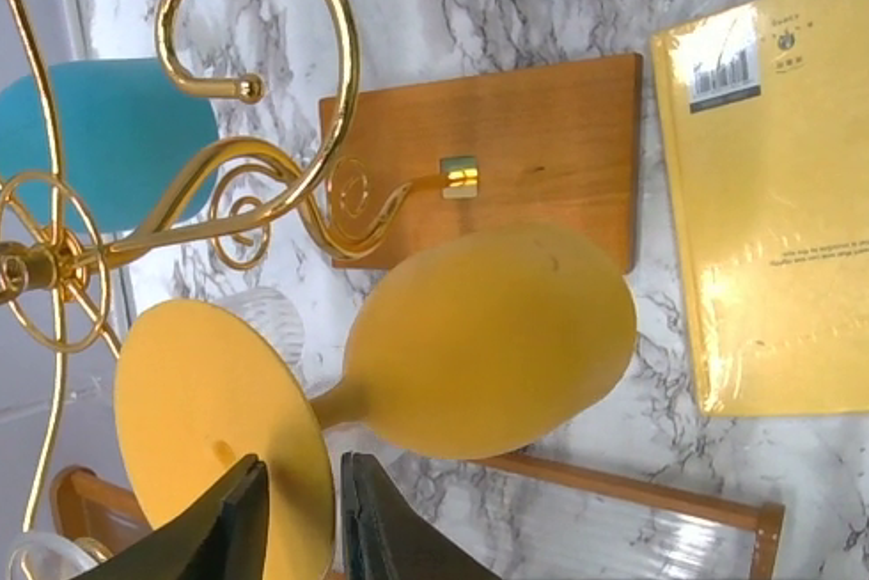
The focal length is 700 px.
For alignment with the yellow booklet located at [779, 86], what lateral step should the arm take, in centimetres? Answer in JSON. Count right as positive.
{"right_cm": 22.8}
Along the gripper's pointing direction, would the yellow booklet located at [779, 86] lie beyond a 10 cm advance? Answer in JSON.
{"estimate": true}
